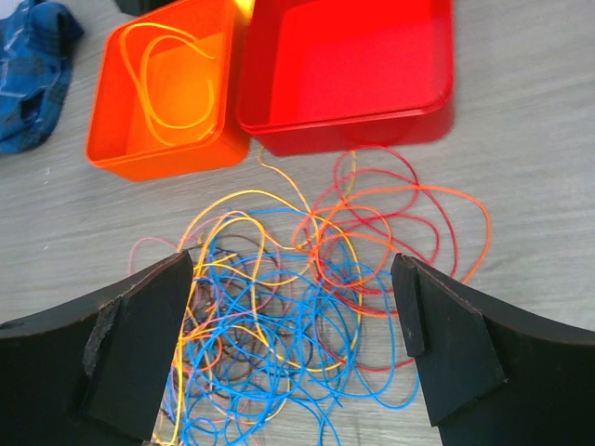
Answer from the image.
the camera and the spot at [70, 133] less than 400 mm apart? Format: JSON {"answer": false}
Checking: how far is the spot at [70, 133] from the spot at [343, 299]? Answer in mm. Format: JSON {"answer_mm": 477}
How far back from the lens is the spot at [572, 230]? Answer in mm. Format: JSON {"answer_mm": 258}
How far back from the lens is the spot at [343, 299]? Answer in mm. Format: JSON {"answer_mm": 305}
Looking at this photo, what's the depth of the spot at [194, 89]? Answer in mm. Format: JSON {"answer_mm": 441}
